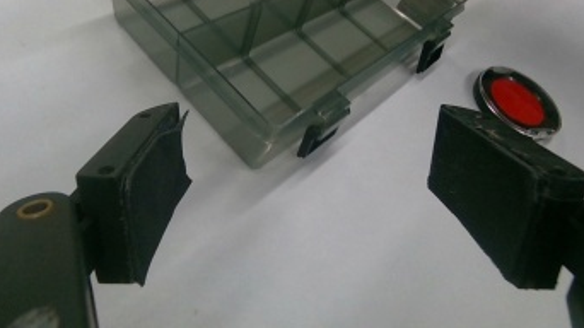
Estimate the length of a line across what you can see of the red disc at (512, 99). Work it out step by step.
True size ≈ 4.1 cm
Endpoints: (492, 82), (541, 122)
Size in pixels = sqrt((541 - 492)^2 + (122 - 82)^2) = 63 px
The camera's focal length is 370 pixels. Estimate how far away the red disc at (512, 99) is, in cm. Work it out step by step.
Depth = focal length * true size / size in pixels = 370 * 4.1 / 63 = 24.1 cm
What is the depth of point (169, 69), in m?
0.195
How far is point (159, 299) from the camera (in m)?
0.144
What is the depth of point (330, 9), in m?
0.268
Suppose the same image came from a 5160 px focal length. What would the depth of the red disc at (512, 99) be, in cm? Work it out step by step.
Depth = focal length * true size / size in pixels = 5160 * 4.1 / 63 = 335.8 cm
